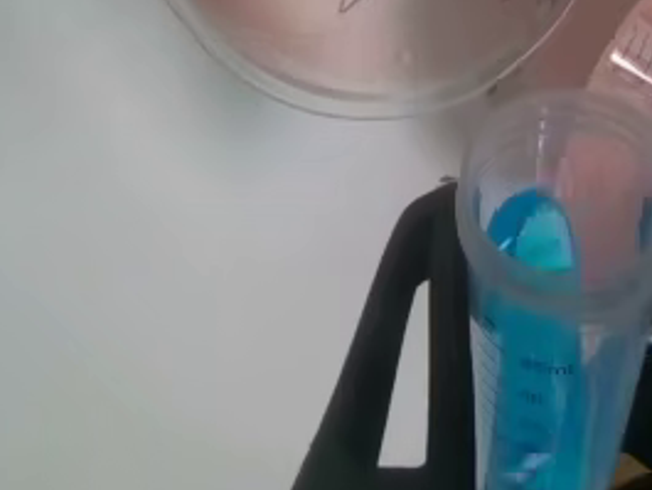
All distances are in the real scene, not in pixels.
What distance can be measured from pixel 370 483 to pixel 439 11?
199mm

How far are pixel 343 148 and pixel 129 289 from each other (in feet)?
0.263

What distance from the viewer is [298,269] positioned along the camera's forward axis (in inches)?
11.23

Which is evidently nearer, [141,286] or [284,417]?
[141,286]

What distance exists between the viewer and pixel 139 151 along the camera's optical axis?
0.806ft

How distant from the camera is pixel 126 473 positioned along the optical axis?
1.011 ft

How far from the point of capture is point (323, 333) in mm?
304

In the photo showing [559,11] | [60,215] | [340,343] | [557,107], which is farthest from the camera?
[340,343]

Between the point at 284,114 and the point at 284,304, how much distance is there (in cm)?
7.2

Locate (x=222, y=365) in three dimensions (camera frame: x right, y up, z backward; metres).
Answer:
(-0.035, -0.043, -0.296)

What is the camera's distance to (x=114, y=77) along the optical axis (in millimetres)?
232

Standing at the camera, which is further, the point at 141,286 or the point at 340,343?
the point at 340,343

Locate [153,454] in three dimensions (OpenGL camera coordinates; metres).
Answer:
(-0.061, -0.076, -0.308)

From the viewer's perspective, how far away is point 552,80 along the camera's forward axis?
211 mm

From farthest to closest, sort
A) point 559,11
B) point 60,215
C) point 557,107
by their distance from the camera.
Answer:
point 60,215
point 559,11
point 557,107

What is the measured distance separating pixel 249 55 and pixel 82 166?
5.6 cm

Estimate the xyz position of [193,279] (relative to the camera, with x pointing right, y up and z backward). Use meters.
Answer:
(-0.041, -0.011, -0.274)

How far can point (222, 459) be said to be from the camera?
321 mm

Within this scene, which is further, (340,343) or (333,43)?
(340,343)

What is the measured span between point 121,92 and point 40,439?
4.91 inches

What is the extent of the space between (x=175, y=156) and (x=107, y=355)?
0.074 meters

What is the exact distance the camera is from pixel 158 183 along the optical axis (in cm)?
25.2

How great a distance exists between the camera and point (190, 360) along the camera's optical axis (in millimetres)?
290
